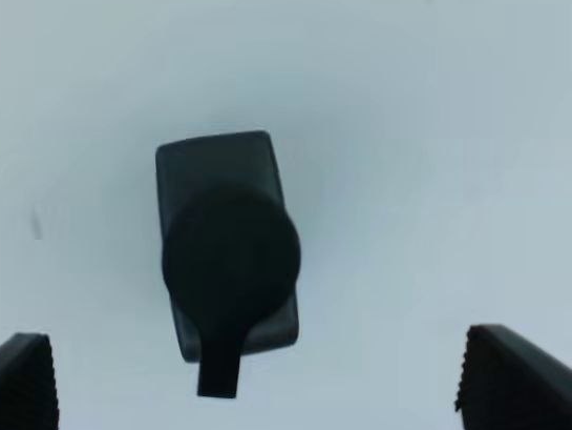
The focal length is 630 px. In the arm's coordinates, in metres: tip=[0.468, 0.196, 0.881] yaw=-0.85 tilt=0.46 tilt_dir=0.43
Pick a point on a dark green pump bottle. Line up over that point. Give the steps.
Dark green pump bottle: pixel (227, 243)
Where the gripper would land: (245, 333)
Gap right in the image ≈ -0.003 m
Gap up in the image ≈ 0.020 m
Image right, in the arm's axes = (cos(yaw), sin(yaw)) = (cos(-0.85), sin(-0.85)) = (0.660, -0.751)
Image up, in the arm's axes = (-sin(yaw), cos(yaw)) = (0.751, 0.660)
Move = gap right · image right + gap up · image up = -0.003 · (0.660, -0.751) + 0.020 · (0.751, 0.660) = (0.013, 0.015) m
Goal = tip + move = (0.468, 0.196) + (0.013, 0.015) = (0.481, 0.211) m
Distance to move = √(0.013² + 0.015²) = 0.01985 m
Lined up already (within 0.02 m)? 0.01985 < 0.02, so yes
